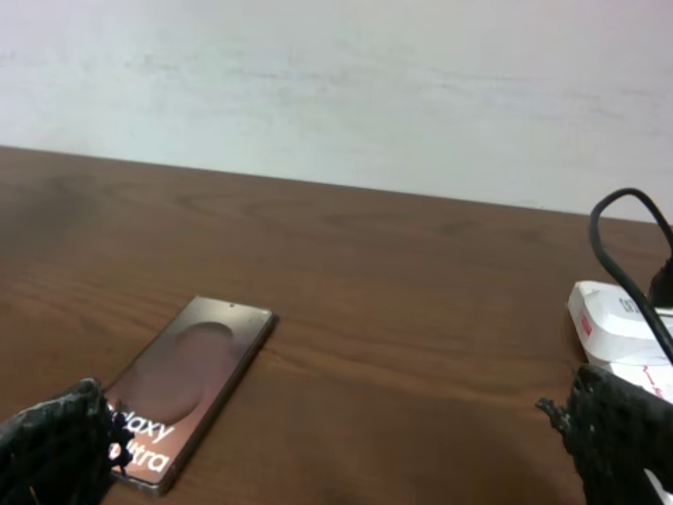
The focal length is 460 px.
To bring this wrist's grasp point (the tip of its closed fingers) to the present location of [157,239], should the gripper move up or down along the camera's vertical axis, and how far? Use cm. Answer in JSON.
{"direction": "up", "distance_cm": 4.9}

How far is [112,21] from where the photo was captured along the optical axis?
579 millimetres

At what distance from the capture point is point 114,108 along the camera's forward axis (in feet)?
2.103

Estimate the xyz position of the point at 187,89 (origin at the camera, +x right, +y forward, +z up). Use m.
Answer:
(-0.200, 0.602, 0.219)

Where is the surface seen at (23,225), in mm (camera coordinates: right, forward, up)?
(-356, 506, 31)

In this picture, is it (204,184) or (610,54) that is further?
(204,184)

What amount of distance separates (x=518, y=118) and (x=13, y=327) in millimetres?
553

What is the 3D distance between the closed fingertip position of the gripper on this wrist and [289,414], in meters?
0.217

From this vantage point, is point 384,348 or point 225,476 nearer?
point 225,476

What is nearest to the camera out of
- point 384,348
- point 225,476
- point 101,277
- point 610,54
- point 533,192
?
point 225,476

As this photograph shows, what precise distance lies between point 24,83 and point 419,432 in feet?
2.377

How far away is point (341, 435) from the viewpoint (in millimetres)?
285

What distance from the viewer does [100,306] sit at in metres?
0.387

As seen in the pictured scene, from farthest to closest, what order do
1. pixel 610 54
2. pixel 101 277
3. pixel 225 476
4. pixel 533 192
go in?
pixel 533 192 → pixel 610 54 → pixel 101 277 → pixel 225 476

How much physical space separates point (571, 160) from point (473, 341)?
1.028 ft

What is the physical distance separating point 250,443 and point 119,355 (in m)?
0.133

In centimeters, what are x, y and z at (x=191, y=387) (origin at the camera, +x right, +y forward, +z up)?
(-9.8, 30.4, -9.1)

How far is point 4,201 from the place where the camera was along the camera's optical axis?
556 millimetres

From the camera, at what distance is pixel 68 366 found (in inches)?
12.90

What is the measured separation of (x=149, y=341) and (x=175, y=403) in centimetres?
7.8

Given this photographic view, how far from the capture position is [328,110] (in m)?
0.576

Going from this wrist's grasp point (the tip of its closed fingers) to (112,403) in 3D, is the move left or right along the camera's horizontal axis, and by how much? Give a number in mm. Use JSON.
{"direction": "left", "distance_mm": 143}

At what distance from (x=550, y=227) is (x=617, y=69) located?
0.184 metres

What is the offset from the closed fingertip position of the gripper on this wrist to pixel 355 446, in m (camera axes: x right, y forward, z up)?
(0.013, 0.184, -0.085)

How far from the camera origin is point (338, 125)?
58.4 centimetres

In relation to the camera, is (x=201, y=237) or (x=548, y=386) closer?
(x=548, y=386)

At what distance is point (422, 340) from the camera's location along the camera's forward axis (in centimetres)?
36.2
